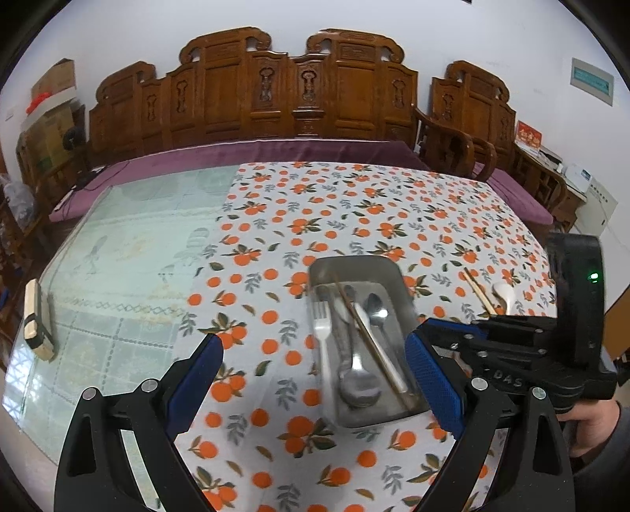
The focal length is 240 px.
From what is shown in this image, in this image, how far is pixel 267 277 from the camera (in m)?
0.357

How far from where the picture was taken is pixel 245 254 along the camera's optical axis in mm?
386

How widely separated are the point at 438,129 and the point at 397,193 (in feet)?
2.054

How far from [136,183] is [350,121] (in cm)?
104.8

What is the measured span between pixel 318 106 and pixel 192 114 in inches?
27.45

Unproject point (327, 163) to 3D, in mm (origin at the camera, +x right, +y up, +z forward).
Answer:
(38, 298, 644)

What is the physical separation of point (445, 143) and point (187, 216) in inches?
39.36

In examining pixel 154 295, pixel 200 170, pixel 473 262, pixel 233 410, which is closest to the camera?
pixel 233 410

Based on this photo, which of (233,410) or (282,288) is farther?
(282,288)

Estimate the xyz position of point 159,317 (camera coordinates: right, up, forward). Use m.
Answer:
(-0.230, -0.074, 0.302)

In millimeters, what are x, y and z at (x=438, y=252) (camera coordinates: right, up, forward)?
(232, 29, 412)

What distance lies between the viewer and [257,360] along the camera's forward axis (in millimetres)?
270

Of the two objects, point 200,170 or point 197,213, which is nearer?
point 197,213

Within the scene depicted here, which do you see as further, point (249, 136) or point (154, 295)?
point (249, 136)

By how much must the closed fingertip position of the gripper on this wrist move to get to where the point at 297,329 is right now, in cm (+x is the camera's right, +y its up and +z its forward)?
(-2.1, -4.3, 17.1)

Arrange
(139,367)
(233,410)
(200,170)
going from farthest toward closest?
(200,170), (139,367), (233,410)

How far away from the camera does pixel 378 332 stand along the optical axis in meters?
0.300

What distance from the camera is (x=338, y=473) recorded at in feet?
0.597

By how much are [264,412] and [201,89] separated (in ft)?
4.741

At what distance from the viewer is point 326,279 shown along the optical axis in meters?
0.341

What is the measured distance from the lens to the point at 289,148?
101.1 centimetres

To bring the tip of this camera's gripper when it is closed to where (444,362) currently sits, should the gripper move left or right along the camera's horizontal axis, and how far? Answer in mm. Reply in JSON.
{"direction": "right", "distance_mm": 53}

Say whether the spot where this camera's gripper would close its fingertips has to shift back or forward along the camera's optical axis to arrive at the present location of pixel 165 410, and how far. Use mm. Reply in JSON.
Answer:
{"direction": "back", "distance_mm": 72}

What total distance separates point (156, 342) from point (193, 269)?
13.9 centimetres

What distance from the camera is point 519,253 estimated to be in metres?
0.431

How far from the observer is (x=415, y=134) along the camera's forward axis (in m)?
1.128

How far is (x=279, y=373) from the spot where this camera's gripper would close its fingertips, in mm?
162
